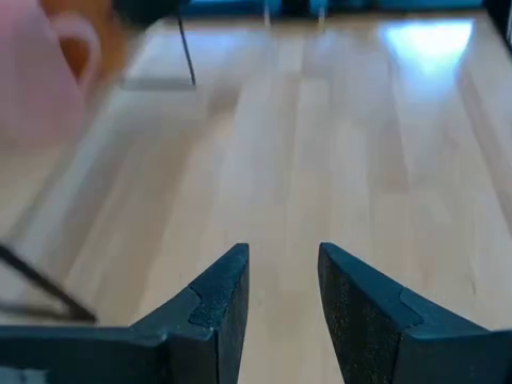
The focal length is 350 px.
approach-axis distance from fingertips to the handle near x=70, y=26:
23.6 cm.
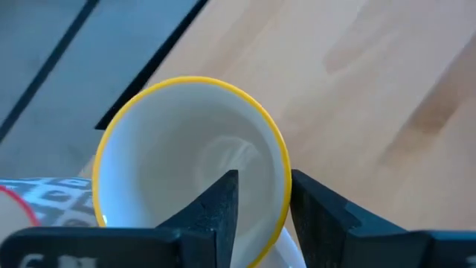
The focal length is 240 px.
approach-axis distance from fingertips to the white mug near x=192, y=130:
2.0 cm.
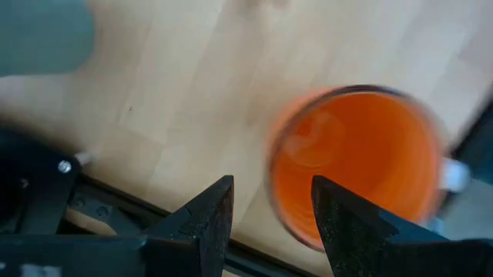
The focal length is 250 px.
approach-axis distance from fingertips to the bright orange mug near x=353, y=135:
10.7 cm.
